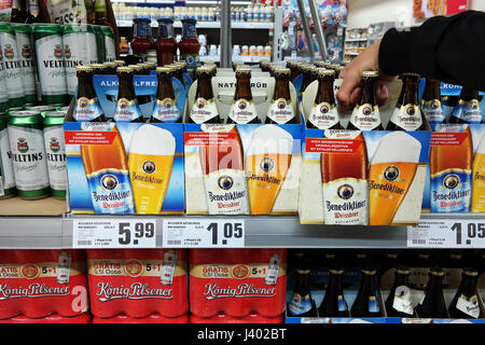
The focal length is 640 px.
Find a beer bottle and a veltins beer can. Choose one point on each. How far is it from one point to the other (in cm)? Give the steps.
Beer bottle: at (324, 104), depth ≈ 113.3 cm
Veltins beer can: at (28, 154), depth ≈ 118.4 cm
Offset in the image plane ≈ 54.8 cm
Depth offset = 118.4 - 113.3 = 5.1 cm
Total distance = √(offset in the image plane² + depth offset²) = √(54.8² + 5.1²) = 55.0 cm
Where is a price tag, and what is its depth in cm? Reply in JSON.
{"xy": [203, 233], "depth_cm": 113.5}
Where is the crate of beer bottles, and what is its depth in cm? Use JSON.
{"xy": [362, 153], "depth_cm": 107.4}
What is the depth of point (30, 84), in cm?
133.9
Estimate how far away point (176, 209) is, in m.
1.140
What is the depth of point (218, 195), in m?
1.126
